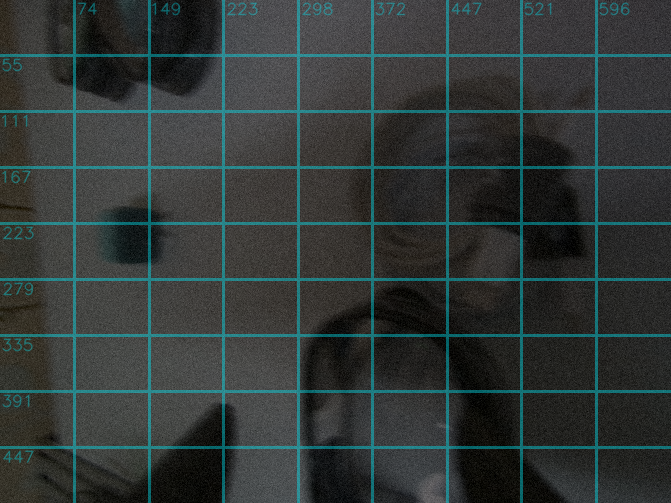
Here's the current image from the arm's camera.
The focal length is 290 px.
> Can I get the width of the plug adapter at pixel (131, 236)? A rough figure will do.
46 millimetres
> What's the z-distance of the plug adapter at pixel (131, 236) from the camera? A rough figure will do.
221 millimetres
